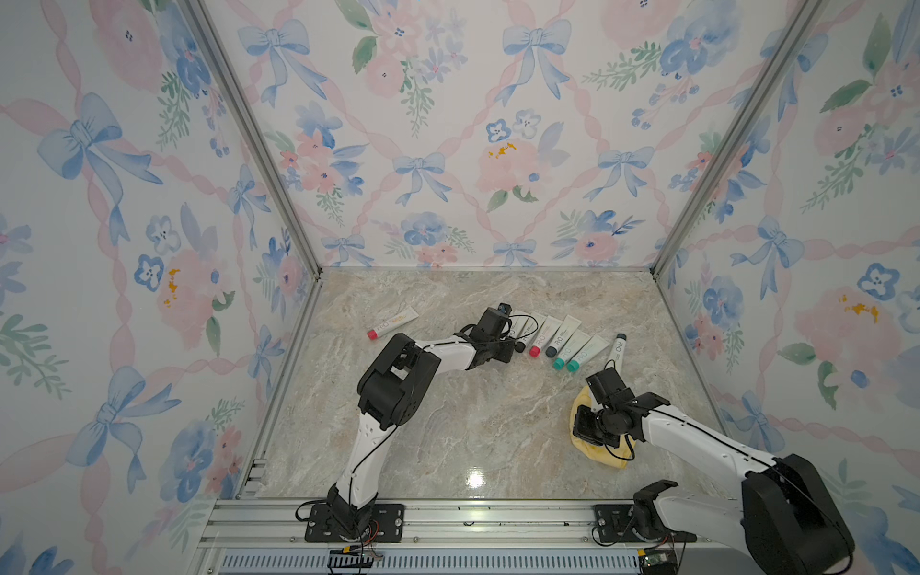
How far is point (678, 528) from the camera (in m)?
0.620
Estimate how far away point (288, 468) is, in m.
0.829
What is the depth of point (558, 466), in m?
0.835
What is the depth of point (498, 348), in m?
0.906
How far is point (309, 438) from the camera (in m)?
0.873
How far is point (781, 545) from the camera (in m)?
0.408
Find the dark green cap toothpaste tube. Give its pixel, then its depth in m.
(570, 323), 1.090 m
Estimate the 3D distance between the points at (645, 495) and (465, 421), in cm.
41.5
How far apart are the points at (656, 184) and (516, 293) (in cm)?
50.8
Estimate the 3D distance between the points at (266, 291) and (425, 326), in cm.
44.9
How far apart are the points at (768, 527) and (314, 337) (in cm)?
104.3
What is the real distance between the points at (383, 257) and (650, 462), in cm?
97.5
